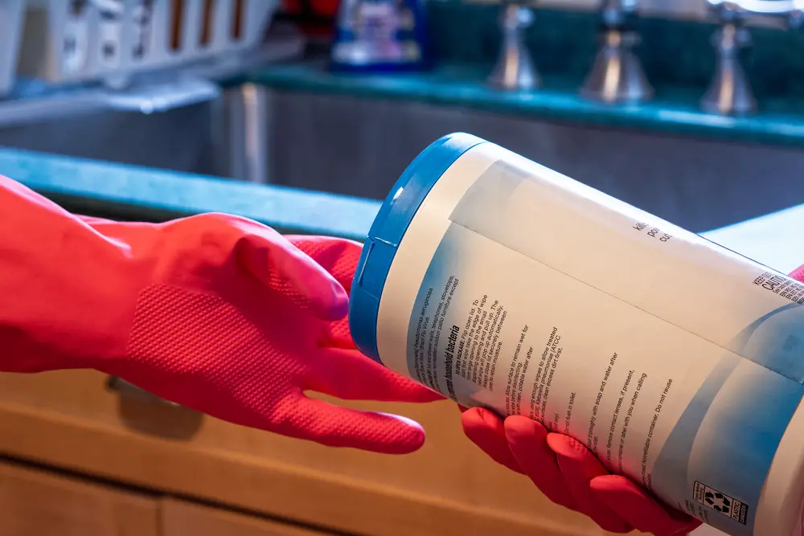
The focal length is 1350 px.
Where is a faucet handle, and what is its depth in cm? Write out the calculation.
Pixel: (729, 74)
Edges: (728, 115), (731, 20)
Size in the image = √((731 − 728)² + (115 − 20)²) = 95 px
Real size ≈ 7.7 cm
Distance = focal length × real size ÷ size in the image = 1350 × 7.7 ÷ 95 = 109.4 cm
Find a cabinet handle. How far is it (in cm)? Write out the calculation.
Pixel: (153, 412)
Edges: (106, 387), (197, 432)
Size in the image = √((197 − 106)² + (432 − 387)²) = 102 px
Real size ≈ 5.9 cm
Distance = focal length × real size ÷ size in the image = 1350 × 5.9 ÷ 102 = 78.1 cm
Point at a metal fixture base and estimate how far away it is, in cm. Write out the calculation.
Pixel: (617, 72)
Edges: (617, 30), (617, 103)
Size in the image = 103 − 30 = 73 px
Real size ≈ 6.1 cm
Distance = focal length × real size ÷ size in the image = 1350 × 6.1 ÷ 73 = 112.8 cm
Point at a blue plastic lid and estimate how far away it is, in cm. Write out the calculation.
Pixel: (394, 234)
Edges: (352, 337), (449, 134)
Size in the image = √((449 − 352)² + (337 − 134)²) = 225 px
Real size ≈ 10.4 cm
Distance = focal length × real size ÷ size in the image = 1350 × 10.4 ÷ 225 = 62.4 cm
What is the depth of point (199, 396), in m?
0.69
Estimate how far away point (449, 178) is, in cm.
62.3
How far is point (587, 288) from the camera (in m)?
0.60
